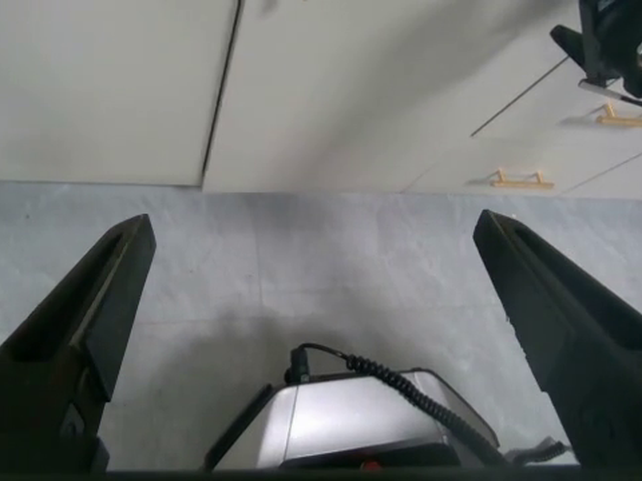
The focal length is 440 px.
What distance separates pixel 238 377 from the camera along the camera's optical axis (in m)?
0.745

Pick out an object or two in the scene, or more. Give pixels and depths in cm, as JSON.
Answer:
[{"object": "floor", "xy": [300, 279], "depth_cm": 84.4}]

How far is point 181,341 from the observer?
0.730 meters

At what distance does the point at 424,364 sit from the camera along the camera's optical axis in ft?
2.948

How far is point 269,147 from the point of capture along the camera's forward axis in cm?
65.7

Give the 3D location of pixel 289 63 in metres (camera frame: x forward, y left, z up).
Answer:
(0.487, 0.036, 0.198)

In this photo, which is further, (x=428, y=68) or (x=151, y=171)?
(x=151, y=171)

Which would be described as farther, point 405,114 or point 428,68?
point 405,114

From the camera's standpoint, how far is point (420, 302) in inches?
36.42

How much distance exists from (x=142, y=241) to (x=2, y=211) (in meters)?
0.737

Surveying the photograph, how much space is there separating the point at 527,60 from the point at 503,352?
0.627m

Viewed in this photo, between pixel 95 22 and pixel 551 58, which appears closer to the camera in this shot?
pixel 95 22

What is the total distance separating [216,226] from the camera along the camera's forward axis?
82.0 centimetres

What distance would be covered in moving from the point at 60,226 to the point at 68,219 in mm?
18

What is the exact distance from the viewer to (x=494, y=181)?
2.959 feet

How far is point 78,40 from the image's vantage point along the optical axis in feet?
1.310

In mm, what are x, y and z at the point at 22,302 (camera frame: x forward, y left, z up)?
(659, 482, -100)

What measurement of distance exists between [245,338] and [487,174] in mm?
568
